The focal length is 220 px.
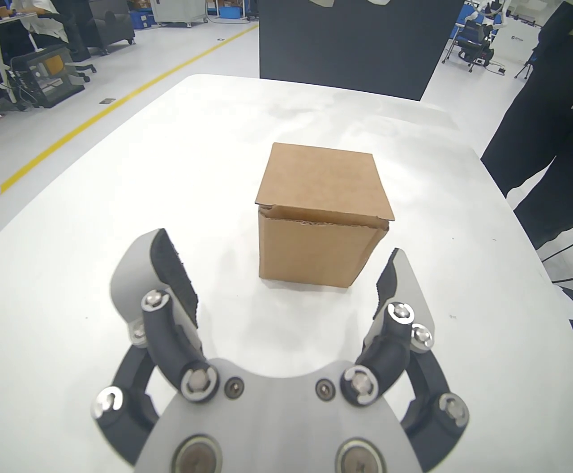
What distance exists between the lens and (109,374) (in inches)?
5.64

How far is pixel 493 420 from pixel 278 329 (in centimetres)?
16.4

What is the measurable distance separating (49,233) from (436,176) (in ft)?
1.58

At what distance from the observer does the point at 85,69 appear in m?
2.26

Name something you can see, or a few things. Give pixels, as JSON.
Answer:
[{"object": "carton", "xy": [320, 215]}]

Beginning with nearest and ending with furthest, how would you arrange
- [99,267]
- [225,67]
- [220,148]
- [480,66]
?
1. [99,267]
2. [220,148]
3. [225,67]
4. [480,66]

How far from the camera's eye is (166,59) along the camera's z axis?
106.53 inches

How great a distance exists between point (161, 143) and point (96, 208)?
139 millimetres

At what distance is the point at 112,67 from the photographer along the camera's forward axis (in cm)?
247.0

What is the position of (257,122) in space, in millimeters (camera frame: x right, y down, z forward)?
(-38, -200, 364)

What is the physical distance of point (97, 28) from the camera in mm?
2551

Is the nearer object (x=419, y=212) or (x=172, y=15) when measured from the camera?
(x=419, y=212)

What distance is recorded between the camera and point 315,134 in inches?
13.78

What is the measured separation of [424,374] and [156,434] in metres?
0.08

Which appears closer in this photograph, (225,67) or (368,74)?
(368,74)

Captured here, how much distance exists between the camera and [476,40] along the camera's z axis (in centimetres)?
355.2

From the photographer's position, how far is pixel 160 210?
237 millimetres

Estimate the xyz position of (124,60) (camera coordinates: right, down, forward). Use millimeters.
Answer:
(-2106, -2432, 2679)
